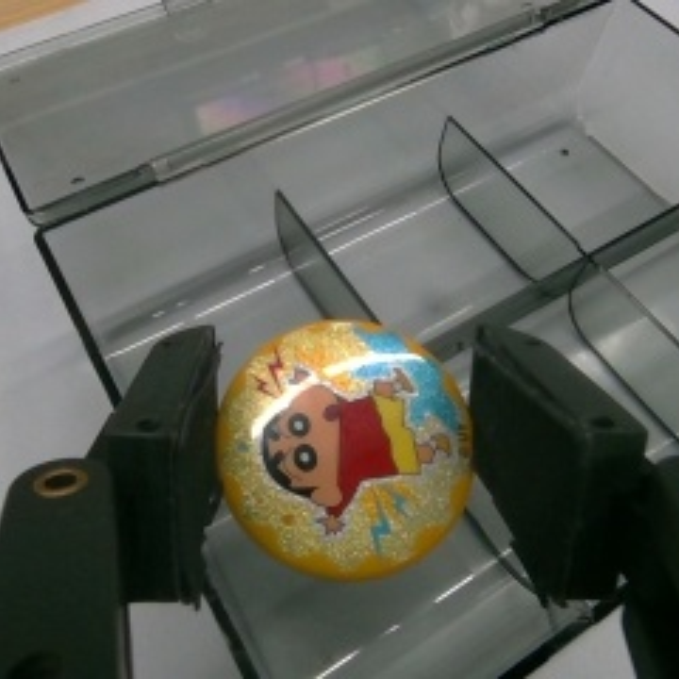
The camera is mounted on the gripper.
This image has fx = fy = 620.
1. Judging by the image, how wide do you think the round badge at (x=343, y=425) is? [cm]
About 3.6 cm.
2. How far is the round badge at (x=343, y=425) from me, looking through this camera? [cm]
About 8.6 cm.
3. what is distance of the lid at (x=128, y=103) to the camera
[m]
About 0.220 m.
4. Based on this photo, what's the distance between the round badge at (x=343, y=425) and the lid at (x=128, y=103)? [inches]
About 7.0 in.
